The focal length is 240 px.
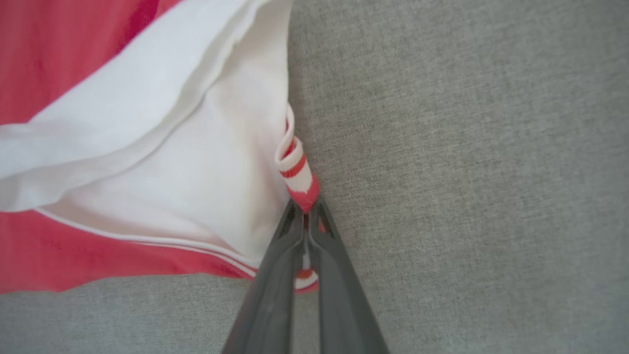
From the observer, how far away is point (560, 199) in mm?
90

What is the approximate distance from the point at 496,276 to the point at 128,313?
0.175 metres

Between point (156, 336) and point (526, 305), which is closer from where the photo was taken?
point (526, 305)

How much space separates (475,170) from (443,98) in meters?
0.031

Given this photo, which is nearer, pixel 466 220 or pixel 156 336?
pixel 466 220

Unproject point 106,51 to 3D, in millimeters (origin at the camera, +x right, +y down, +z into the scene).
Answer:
(-96, -66, 106)

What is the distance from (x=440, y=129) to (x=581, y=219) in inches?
2.60

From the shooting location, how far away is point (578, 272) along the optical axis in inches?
3.62

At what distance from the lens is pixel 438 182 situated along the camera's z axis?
95mm

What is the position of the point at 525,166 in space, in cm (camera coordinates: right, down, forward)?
(8.1, -1.1, 9.0)

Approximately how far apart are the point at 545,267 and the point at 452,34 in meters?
0.099

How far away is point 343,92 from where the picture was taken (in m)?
0.097

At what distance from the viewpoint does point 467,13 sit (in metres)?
0.090

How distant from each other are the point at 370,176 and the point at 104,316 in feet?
0.513

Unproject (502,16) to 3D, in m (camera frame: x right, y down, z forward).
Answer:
(0.072, -0.069, 0.088)

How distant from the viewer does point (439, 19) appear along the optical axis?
9.1 cm

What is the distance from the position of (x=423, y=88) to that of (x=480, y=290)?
0.085 m

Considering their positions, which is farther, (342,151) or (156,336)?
(156,336)

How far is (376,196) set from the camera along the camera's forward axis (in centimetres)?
9.8

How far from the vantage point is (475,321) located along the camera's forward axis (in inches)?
3.90

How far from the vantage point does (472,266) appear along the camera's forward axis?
0.096 meters
